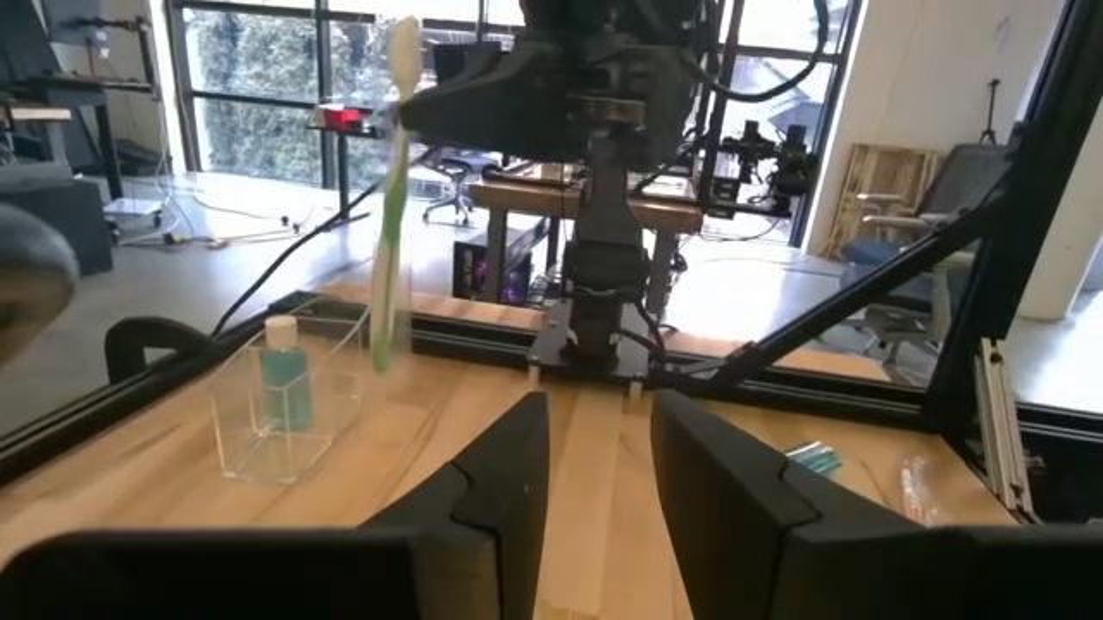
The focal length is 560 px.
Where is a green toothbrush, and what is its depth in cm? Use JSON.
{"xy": [404, 31], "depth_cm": 25.7}
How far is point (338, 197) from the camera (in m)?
4.467
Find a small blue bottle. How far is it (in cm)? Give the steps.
Location: (285, 371)
Opposite edges: (279, 315), (291, 428)
Apparent size = √((291 − 279)² + (428 − 315)²) = 114 px
Real size ≈ 9.3 cm
Depth = focal length × real size ÷ apparent size = 560 × 9.3 ÷ 114 = 45.7 cm
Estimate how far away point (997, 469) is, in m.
0.473
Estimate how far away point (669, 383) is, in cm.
58.5
